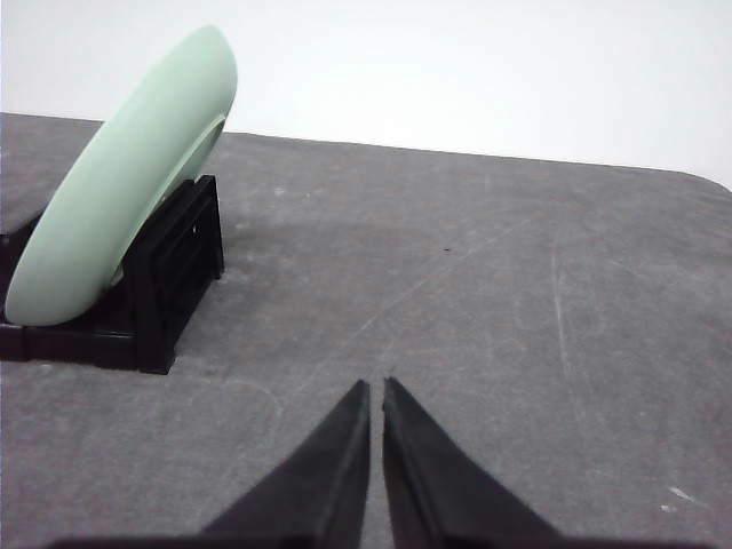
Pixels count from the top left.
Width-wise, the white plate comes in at 42 millimetres.
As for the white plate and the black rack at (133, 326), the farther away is the black rack.
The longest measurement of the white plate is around 173 millimetres.
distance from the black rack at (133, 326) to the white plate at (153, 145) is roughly 109 millimetres
